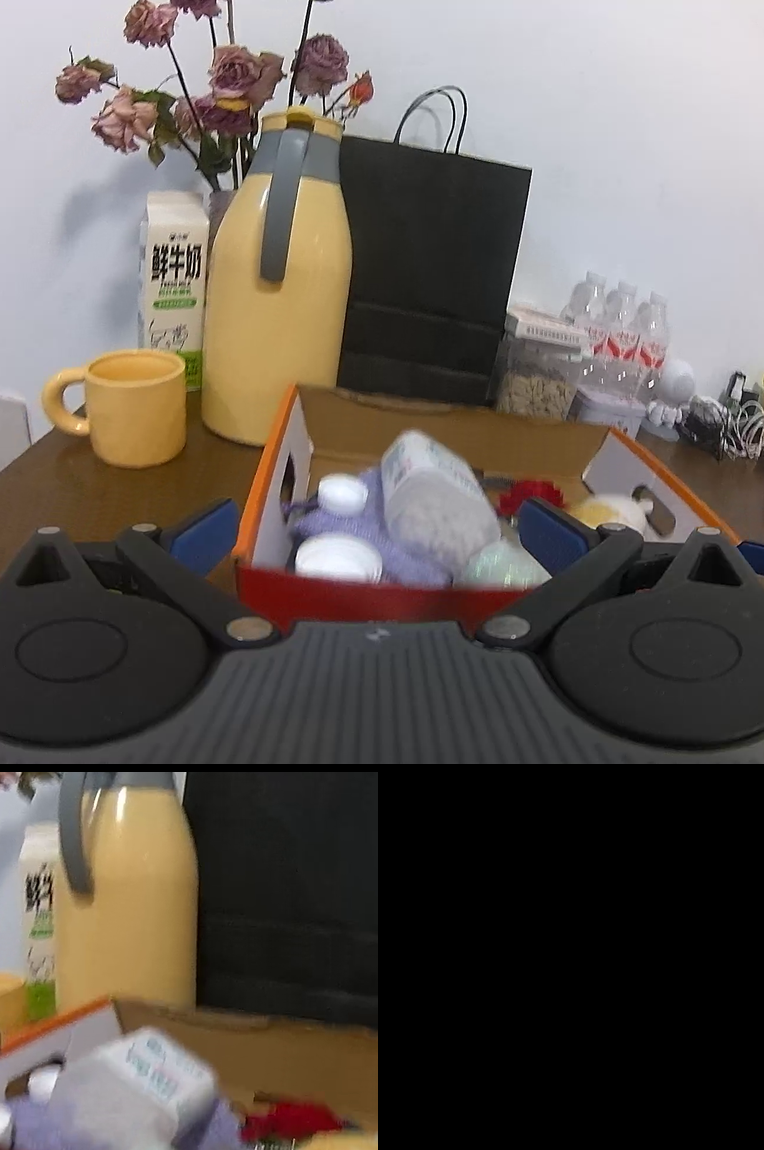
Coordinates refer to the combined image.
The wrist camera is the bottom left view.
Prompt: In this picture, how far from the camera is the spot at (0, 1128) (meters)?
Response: 0.250m.

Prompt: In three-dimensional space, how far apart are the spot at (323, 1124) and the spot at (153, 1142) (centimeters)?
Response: 9.2cm.

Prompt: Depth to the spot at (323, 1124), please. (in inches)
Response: 10.6in.

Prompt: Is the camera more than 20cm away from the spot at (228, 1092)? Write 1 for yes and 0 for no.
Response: 1

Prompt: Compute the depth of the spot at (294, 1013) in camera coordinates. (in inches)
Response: 21.0in.

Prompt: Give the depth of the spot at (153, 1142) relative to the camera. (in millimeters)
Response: 248mm.

